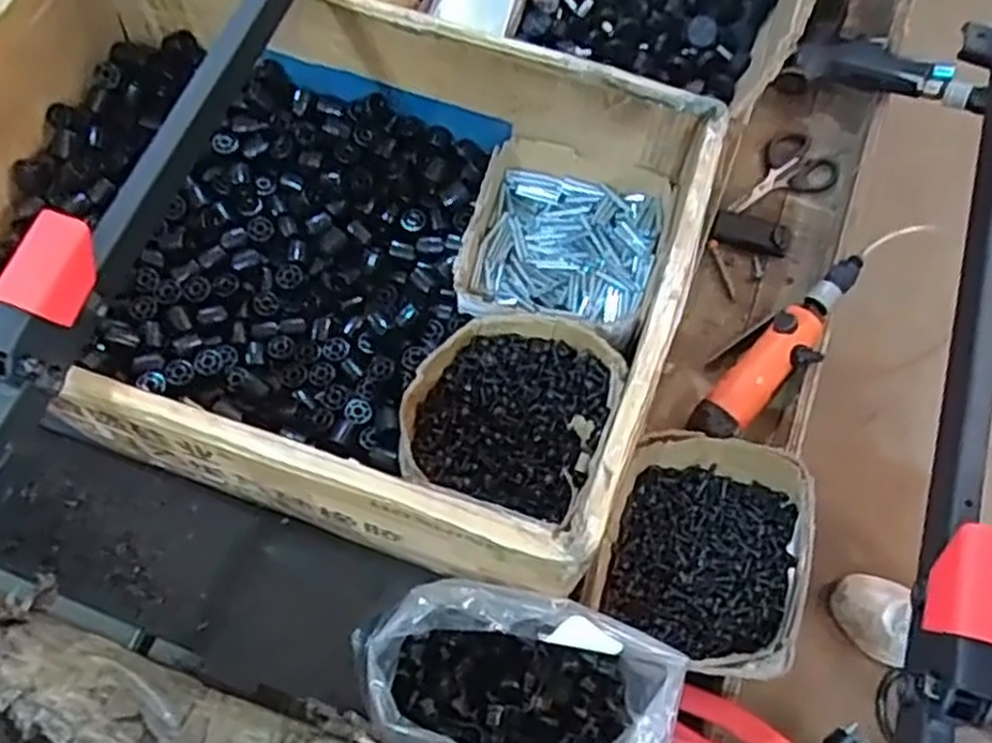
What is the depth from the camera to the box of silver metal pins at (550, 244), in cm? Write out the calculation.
Edges: (470, 217), (660, 272)
True size parallel to the image plane ≈ 16.0 cm
Apparent size = √((660 − 470)² + (272 − 217)²) = 198 px
Focal length ≈ 840 px
Distance from the camera = focal length × true size ÷ apparent size = 840 × 16.0 ÷ 198 = 67.9 cm
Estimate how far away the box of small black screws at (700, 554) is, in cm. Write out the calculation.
Edges: (742, 439), (694, 672)
True size parallel to the image plane ≈ 16.9 cm
Apparent size = √((742 − 694)² + (672 − 439)²) = 238 px
Distance from the camera = focal length × true size ÷ apparent size = 840 × 16.9 ÷ 238 = 59.6 cm
